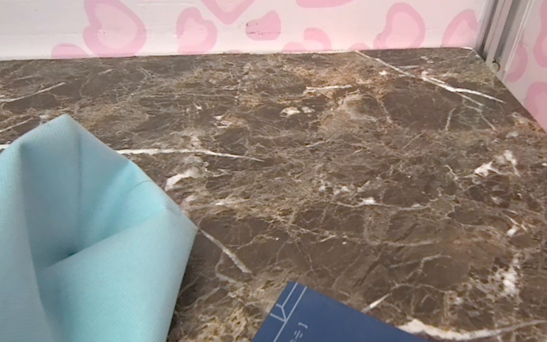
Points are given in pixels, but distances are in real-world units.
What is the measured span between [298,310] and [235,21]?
320 millimetres

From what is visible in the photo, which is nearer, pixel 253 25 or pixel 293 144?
pixel 293 144

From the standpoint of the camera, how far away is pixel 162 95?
36.6 cm

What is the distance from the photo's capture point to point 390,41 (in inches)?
17.56

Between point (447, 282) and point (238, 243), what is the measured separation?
0.404 feet

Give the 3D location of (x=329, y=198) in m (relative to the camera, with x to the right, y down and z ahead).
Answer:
(0.039, 0.018, 0.270)

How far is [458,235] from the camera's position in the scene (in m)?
0.242

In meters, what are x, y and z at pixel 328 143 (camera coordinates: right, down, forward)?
(0.044, -0.019, 0.311)

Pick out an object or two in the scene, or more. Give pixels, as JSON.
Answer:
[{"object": "pale-blue pouch", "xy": [11, 280]}]

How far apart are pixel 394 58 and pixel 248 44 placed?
0.509ft

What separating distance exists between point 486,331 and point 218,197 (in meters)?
0.176

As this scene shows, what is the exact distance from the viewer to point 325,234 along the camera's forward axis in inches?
9.81

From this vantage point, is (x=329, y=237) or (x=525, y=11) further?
(x=525, y=11)

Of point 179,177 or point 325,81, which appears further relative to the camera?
point 325,81

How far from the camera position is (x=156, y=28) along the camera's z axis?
43.8 centimetres

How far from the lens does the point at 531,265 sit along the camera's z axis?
8.79 inches

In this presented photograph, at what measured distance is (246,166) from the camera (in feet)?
0.970

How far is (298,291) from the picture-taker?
0.210 metres
